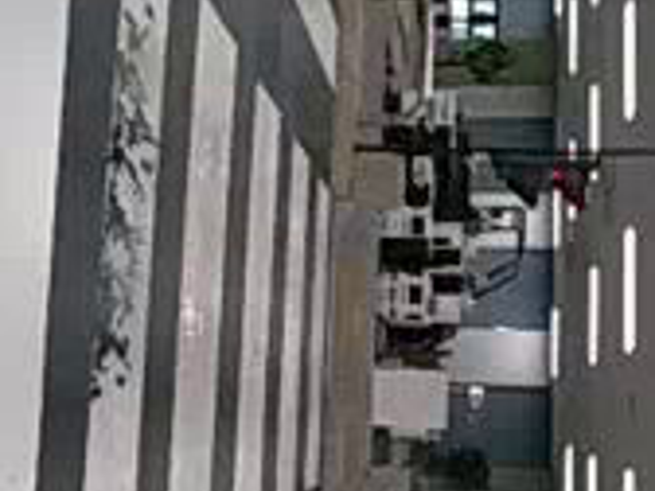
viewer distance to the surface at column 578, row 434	11.6 m.
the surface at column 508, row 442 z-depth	14.7 m.
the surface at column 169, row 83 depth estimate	3.1 m.
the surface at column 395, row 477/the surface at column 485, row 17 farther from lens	The surface at column 485, row 17.
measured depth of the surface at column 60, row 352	2.2 m.
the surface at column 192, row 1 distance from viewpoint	3.3 m.
